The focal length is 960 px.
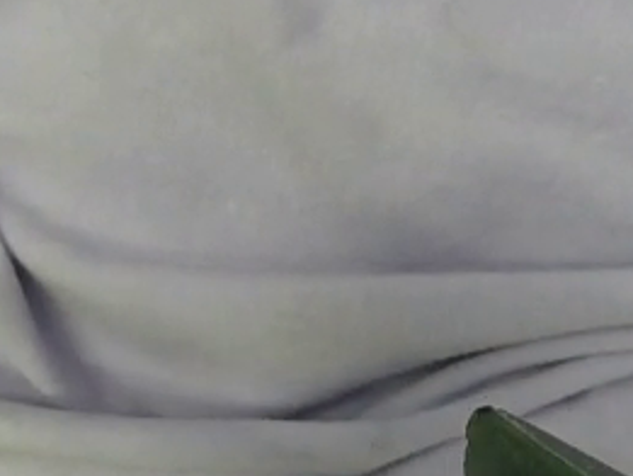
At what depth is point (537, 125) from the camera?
218mm

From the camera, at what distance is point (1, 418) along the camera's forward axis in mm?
235

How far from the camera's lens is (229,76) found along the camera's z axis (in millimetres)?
227

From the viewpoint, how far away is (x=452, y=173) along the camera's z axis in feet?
0.724

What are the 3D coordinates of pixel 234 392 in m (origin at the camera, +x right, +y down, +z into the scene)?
(-0.020, 0.037, 0.228)

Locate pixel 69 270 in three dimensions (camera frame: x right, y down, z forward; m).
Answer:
(-0.062, 0.008, 0.233)

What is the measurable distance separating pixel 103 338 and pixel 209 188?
0.151ft

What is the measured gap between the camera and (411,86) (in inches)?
8.70

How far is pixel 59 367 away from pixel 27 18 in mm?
87

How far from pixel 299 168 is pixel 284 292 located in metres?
0.029

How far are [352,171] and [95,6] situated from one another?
7.4cm

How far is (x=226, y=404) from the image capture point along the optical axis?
0.749 ft

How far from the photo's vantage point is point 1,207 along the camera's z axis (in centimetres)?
23.6

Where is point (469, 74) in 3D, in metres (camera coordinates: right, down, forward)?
(0.033, -0.036, 0.219)

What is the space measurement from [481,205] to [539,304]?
26mm

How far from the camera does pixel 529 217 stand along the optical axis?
21.9cm

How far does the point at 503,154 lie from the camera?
21.9 centimetres

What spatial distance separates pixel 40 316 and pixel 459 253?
104 millimetres
